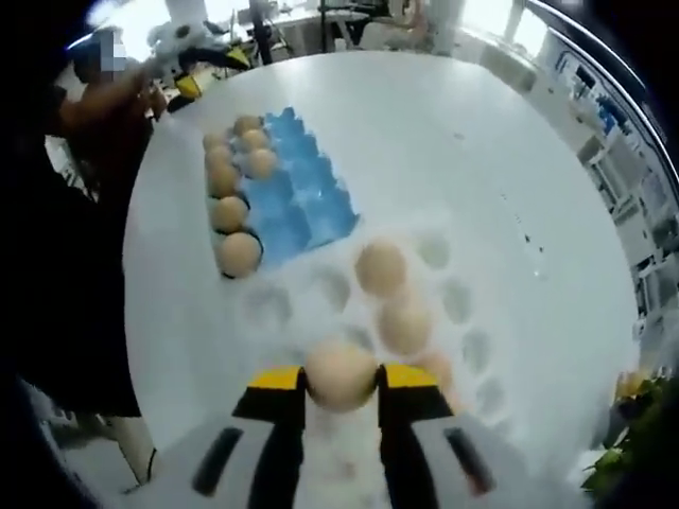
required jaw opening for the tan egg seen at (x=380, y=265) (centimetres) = 4.1
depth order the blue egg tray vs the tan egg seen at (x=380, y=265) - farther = blue egg tray
